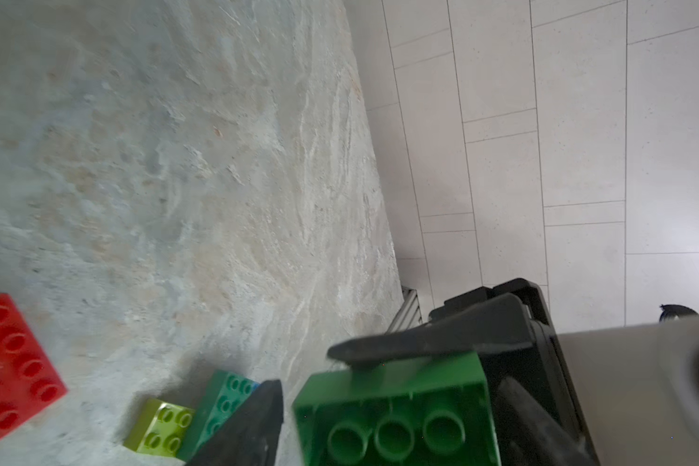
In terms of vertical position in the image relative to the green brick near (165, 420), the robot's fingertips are further up.
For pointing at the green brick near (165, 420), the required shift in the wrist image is down.
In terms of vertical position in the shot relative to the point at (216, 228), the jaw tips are further down.
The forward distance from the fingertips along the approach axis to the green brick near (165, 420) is 8.8 centimeters.
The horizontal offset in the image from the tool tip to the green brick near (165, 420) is 17.5 centimeters to the left.
